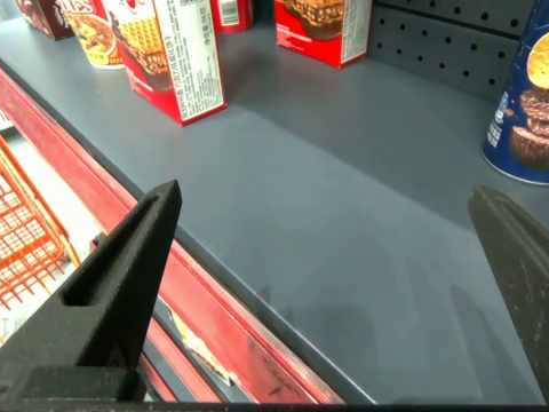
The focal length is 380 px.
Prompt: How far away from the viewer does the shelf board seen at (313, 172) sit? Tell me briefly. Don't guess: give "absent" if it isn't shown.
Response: Depth: 271 millimetres.

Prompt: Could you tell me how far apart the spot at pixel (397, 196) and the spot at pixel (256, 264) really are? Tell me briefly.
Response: roughly 106 millimetres

